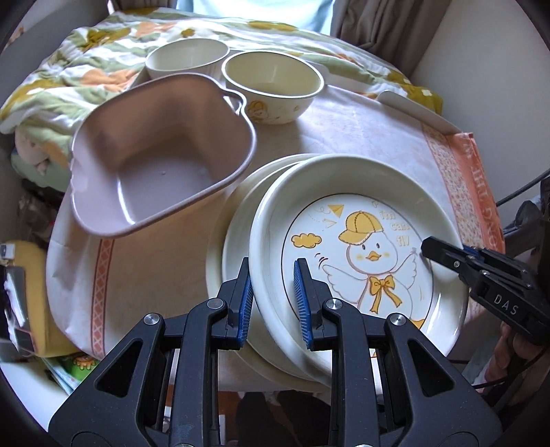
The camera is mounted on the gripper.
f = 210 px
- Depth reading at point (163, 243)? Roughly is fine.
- 159 mm.
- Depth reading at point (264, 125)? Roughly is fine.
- 238 mm.
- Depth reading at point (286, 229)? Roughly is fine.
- 137 mm.
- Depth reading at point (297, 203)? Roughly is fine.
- 146 mm.
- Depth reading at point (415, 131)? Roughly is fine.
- 339 mm.
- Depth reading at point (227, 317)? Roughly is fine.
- 75 mm.
